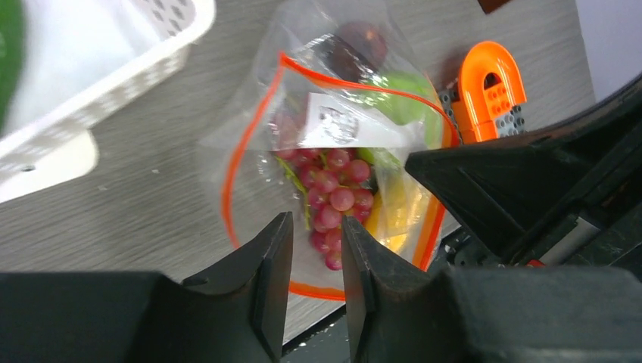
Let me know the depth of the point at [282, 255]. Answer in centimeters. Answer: 10.9cm
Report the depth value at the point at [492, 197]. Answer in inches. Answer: 6.8in
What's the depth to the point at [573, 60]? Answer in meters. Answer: 0.469m
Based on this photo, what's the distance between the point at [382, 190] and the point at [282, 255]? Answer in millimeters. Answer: 147mm
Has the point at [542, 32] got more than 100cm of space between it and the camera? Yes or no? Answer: no
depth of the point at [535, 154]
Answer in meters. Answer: 0.148m
